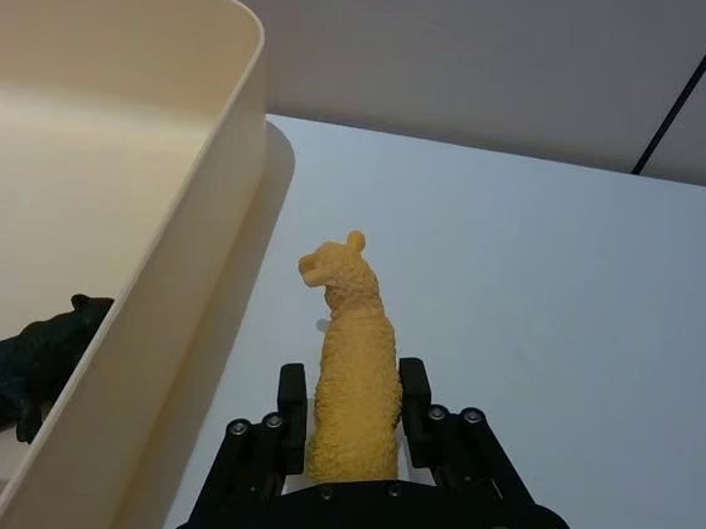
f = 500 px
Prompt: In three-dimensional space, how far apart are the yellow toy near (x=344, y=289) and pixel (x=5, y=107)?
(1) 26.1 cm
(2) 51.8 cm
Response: 1

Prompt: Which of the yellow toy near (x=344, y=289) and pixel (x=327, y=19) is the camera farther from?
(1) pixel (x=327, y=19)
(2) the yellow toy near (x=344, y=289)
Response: 1

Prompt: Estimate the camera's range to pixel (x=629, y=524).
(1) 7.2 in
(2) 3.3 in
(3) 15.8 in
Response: 1

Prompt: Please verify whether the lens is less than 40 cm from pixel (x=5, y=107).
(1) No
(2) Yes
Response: 2

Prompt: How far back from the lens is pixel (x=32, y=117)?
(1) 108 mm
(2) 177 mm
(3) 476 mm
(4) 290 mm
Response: 4

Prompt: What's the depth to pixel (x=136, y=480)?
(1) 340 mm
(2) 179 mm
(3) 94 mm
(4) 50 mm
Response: 2

